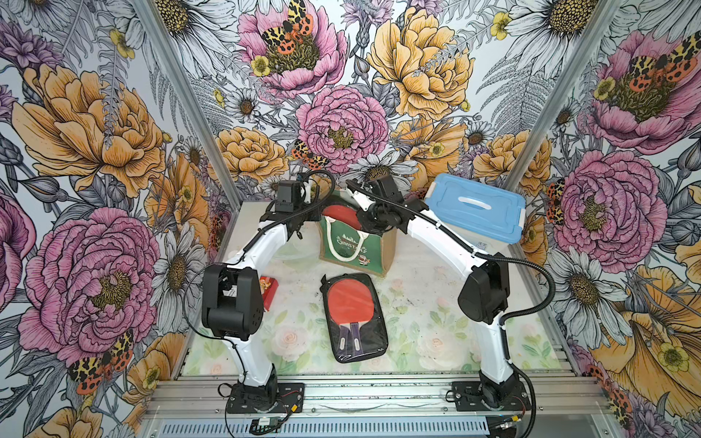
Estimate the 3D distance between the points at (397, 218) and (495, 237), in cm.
44.3
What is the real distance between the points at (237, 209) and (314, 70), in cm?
70.8
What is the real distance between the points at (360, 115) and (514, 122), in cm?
55.4
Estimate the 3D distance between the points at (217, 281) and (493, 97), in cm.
98.4
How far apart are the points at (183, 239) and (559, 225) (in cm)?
123.6
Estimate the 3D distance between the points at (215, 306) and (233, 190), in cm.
81.0
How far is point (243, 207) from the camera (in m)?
1.236
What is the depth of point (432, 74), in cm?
87.8
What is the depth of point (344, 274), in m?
0.989
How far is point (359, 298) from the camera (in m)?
0.931
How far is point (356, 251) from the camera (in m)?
0.874
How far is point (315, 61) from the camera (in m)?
0.848
